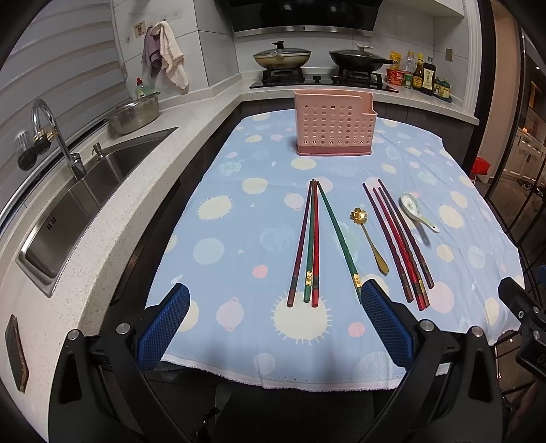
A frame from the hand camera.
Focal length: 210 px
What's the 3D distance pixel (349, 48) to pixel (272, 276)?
1495 millimeters.
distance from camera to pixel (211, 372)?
180 millimeters.
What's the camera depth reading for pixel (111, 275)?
223 millimeters.
